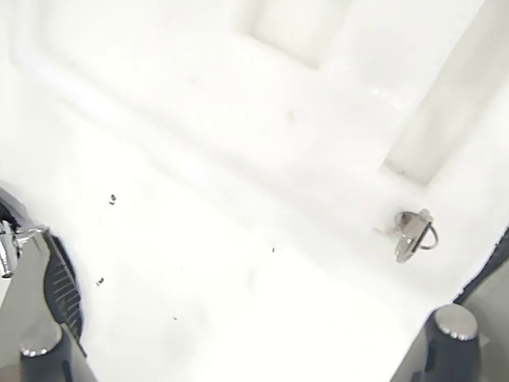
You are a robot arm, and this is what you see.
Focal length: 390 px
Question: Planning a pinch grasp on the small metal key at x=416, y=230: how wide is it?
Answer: 1.7 centimetres

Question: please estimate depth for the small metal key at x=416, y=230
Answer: 17.3 centimetres

